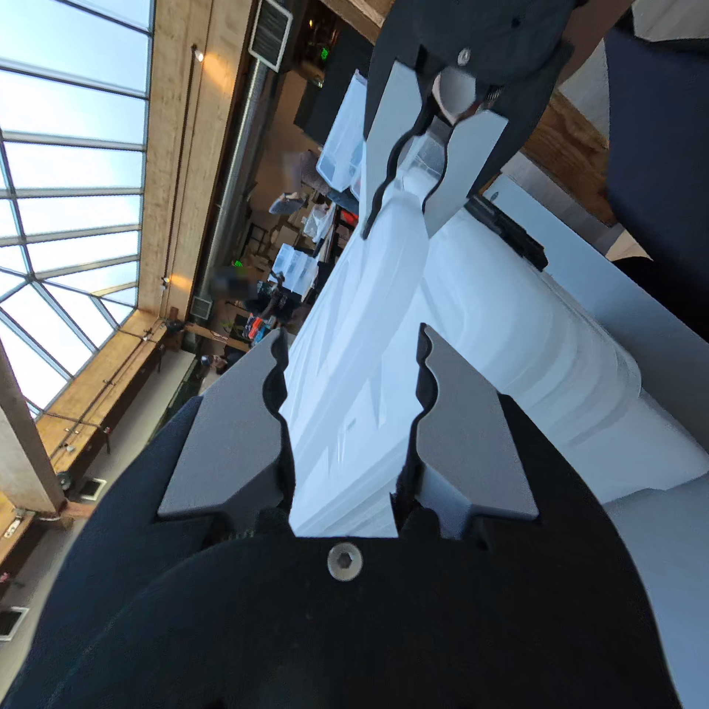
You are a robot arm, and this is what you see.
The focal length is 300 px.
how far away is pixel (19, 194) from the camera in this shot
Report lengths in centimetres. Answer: 451.1
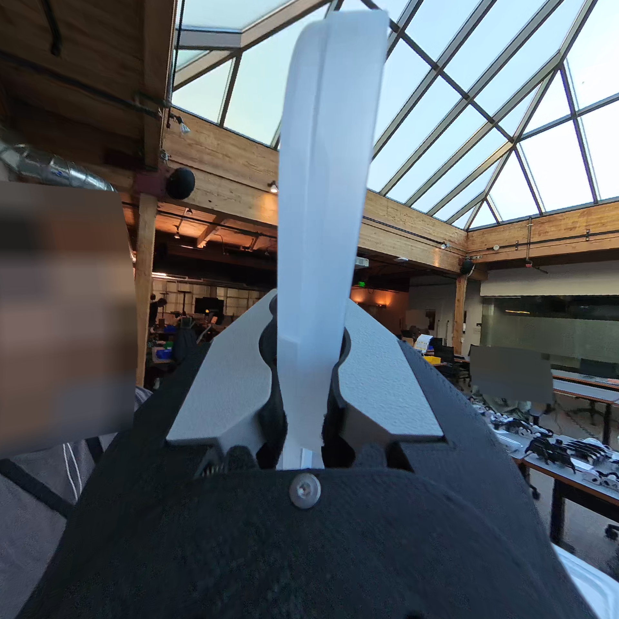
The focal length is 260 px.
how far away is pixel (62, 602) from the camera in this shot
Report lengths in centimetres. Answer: 3.9
